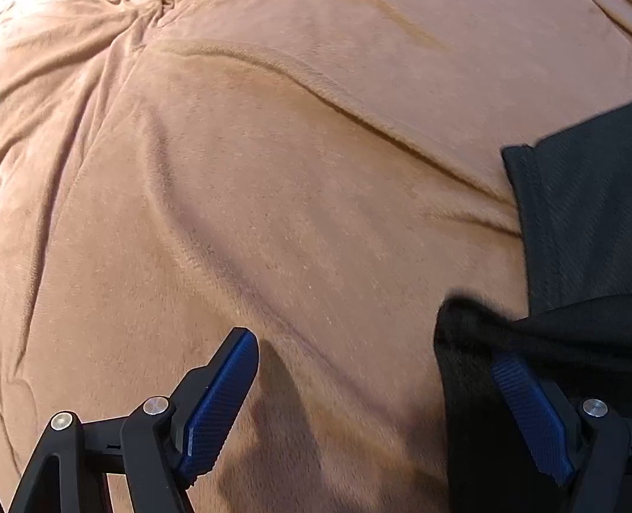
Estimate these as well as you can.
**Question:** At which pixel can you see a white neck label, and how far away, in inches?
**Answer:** I don't see any white neck label in this image.

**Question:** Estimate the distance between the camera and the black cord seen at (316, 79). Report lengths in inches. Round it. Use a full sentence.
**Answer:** I'd need a view that shows the black cord, and this one doesn't.

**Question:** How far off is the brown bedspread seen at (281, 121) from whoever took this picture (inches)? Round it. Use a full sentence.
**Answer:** In this image, the depth of the brown bedspread seen at (281, 121) is roughly 7 in.

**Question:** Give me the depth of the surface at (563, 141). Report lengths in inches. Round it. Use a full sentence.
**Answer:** The image puts the surface at (563, 141) at a depth of 5 in.

